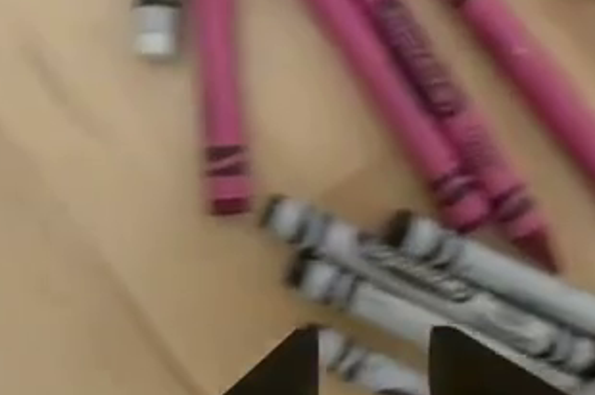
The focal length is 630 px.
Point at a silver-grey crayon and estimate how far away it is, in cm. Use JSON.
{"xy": [298, 223], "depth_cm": 13.2}
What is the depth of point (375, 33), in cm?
13.1
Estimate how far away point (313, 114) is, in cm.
13.6
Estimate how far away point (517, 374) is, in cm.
8.5
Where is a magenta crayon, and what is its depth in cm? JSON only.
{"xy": [549, 94], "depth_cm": 13.5}
